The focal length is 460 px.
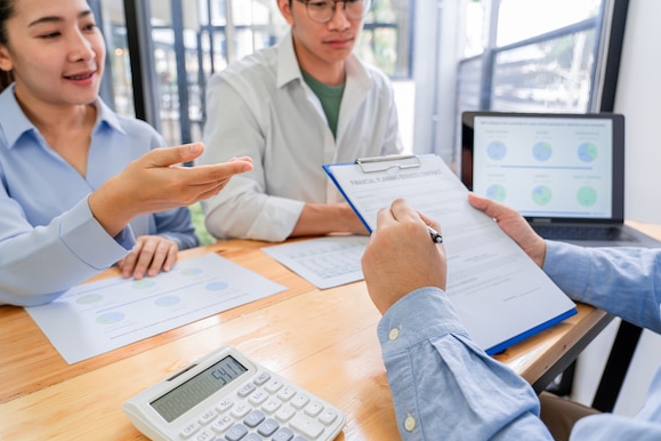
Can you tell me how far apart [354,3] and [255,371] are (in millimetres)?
1016

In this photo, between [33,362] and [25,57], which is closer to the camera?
[33,362]

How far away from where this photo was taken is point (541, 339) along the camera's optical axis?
0.64m

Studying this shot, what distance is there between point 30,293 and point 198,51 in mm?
1284

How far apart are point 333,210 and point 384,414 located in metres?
0.63

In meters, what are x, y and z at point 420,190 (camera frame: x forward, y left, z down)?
(0.71, -0.14, -0.05)

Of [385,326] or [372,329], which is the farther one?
[372,329]

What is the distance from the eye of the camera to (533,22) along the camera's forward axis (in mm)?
1804

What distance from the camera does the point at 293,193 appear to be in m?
1.31

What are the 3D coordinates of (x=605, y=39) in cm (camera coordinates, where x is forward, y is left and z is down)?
(150, -91, -60)

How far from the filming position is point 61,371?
562 mm

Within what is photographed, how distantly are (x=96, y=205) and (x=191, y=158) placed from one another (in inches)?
6.7

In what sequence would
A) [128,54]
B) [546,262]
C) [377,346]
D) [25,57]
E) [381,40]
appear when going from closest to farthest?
[377,346] → [546,262] → [25,57] → [128,54] → [381,40]

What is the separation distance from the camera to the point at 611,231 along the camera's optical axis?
3.46ft

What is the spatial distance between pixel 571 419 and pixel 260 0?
5.74 feet

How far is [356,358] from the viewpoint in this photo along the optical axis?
602 mm

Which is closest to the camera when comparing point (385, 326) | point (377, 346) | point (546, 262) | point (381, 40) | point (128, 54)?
point (385, 326)

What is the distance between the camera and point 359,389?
1.77ft

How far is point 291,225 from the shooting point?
3.49 ft

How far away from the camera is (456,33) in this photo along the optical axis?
2548 mm

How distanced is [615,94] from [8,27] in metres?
1.72

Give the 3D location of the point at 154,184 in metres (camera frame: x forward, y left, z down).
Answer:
(0.66, 0.25, -0.05)
